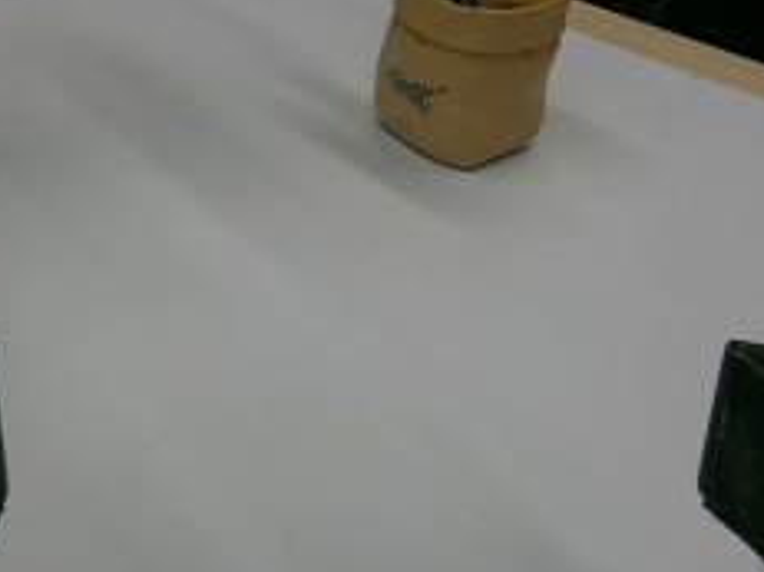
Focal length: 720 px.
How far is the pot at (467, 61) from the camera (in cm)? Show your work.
True span ≈ 7.5 cm
Edges: (386, 36), (547, 76)
Apparent span = √((547 - 386)² + (76 - 36)²) = 166 px
Depth = focal length · true span / apparent span = 720 · 7.5 / 166 = 32.5 cm
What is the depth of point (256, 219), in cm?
31.5
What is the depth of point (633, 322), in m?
0.266
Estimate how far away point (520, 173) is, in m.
0.341
